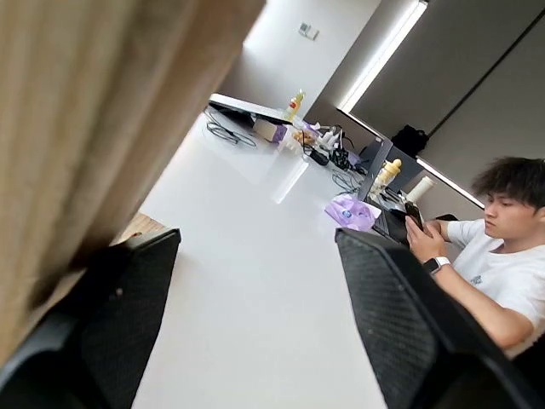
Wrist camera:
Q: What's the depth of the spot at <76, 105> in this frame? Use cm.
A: approx. 4.9 cm
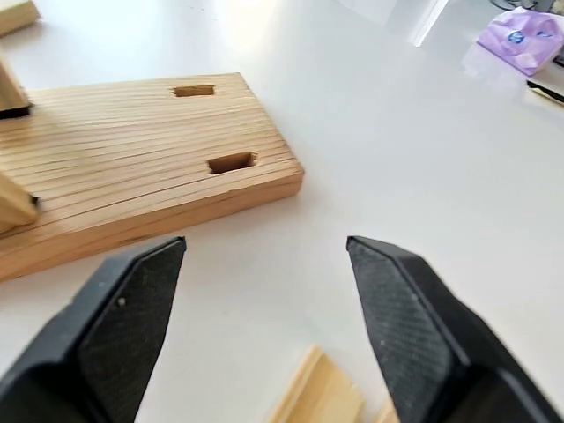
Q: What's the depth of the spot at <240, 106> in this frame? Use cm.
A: approx. 20.9 cm
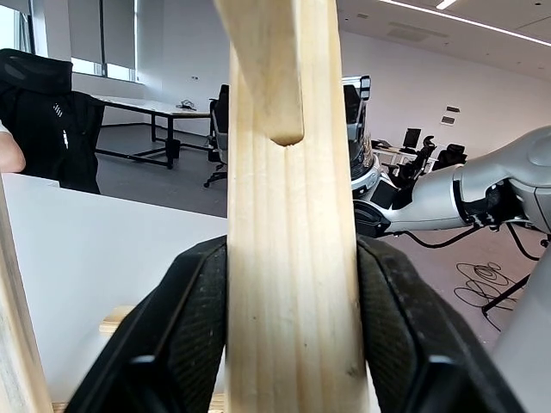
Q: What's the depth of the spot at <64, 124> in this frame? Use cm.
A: approx. 96.4 cm
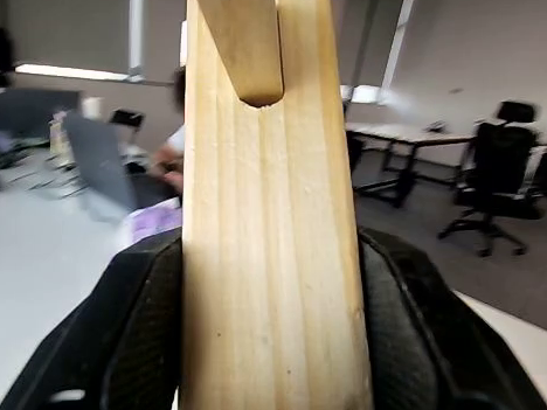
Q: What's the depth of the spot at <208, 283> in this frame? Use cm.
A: approx. 7.9 cm
